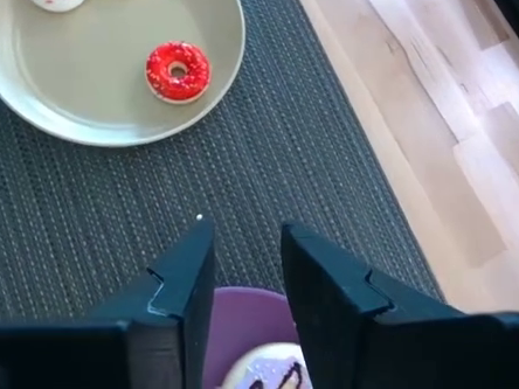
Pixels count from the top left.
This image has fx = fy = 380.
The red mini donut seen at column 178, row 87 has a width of 4.7 centimetres.
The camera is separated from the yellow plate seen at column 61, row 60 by 29.1 centimetres.
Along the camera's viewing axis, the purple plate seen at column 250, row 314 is 25.7 centimetres out.
